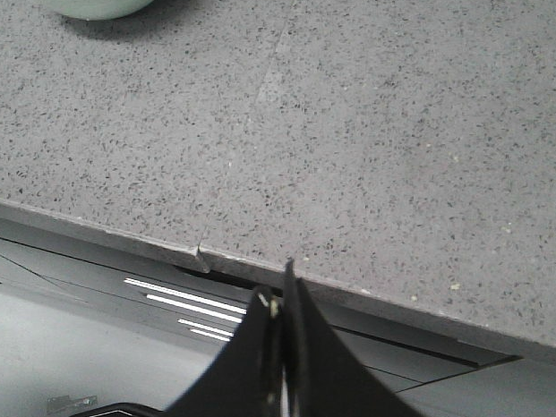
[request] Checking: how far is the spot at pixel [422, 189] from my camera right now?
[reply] 26.2 cm.
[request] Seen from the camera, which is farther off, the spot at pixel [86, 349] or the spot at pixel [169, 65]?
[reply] The spot at pixel [86, 349].
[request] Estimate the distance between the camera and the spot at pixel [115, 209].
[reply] 26.7 cm.
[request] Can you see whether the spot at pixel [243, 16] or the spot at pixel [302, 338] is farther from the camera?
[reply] The spot at pixel [243, 16].
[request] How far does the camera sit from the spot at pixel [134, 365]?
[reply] 108.0 cm.
